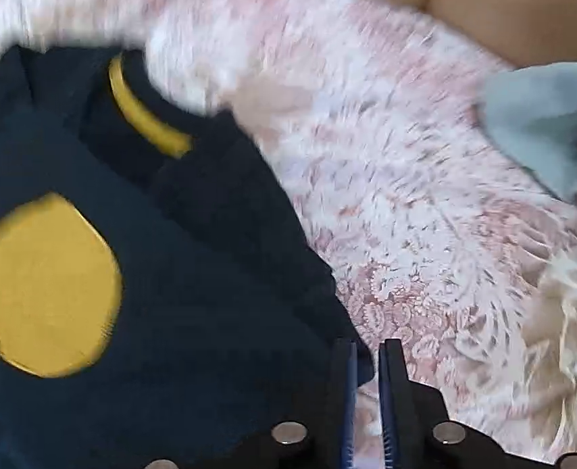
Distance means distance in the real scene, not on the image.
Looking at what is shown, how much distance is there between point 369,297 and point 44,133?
0.20 m

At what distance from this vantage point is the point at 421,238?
197 mm

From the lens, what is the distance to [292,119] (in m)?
0.23

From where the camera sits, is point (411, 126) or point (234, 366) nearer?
point (234, 366)

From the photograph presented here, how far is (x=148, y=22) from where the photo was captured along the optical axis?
272mm

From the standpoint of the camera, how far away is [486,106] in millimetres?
212

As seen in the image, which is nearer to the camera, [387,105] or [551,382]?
[551,382]

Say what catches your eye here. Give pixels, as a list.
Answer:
- navy garment (98, 250)

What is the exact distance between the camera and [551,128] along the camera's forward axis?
20.2 cm

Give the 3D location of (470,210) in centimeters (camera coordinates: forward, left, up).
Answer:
(20.1, -9.3, 1.3)

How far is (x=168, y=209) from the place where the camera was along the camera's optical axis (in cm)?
18.6

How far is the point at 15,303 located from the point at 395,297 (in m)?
0.18

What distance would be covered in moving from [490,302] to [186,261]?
0.470 feet

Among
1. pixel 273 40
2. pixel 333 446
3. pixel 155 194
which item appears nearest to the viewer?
pixel 333 446

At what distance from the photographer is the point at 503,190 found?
204 mm

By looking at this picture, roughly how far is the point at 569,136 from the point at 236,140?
189mm

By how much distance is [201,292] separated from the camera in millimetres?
164

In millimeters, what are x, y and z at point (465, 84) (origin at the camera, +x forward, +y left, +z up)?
(234, -109, 97)
